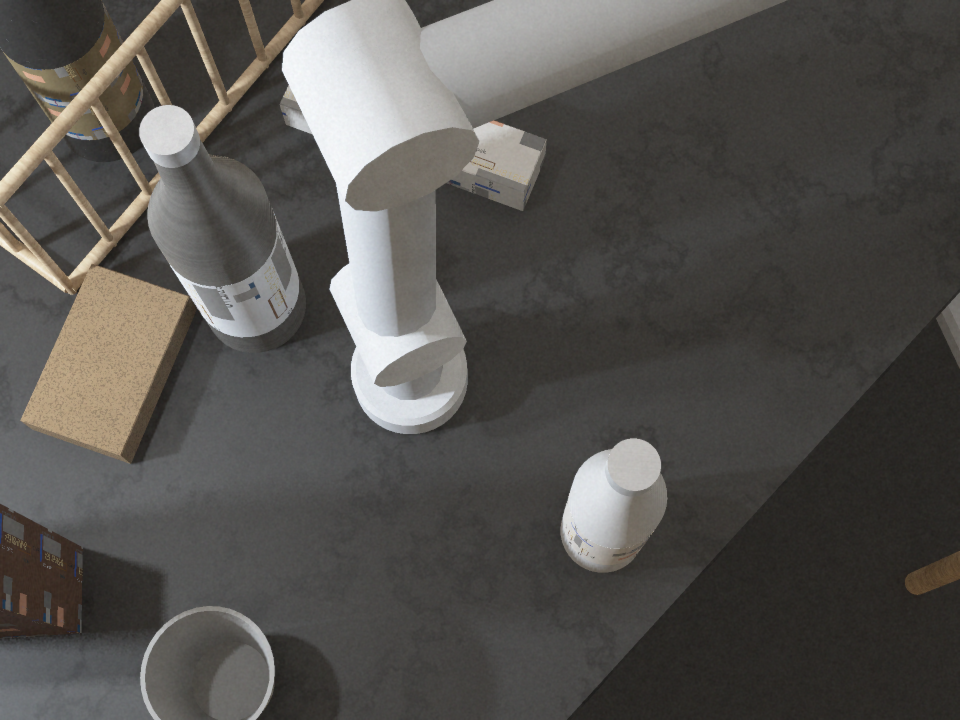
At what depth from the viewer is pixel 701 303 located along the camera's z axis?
104.2 centimetres

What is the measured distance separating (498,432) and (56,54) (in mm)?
404

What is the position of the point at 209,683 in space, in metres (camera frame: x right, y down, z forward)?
(-0.189, 0.226, 0.962)

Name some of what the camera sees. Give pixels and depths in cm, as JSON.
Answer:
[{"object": "bottle", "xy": [614, 506], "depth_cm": 81.9}, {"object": "cup", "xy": [208, 667], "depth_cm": 96.5}]

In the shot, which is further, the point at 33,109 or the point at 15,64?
the point at 33,109

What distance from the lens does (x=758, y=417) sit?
1017mm

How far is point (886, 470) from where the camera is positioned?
173.2 cm

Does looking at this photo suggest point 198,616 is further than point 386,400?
No

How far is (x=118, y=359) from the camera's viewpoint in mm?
1002

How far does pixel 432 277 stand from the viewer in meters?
0.79

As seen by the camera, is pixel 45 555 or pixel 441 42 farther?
pixel 45 555

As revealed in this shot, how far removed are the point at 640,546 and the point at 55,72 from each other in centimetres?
50.8

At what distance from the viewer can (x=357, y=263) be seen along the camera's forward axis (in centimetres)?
74.4

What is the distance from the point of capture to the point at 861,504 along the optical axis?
5.643 feet

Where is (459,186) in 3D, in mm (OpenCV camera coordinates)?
(-16, -134, 1066)

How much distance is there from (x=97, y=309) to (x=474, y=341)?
27.9 cm

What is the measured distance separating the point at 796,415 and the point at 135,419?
1.581 ft

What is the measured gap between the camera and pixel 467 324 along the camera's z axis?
3.408 feet
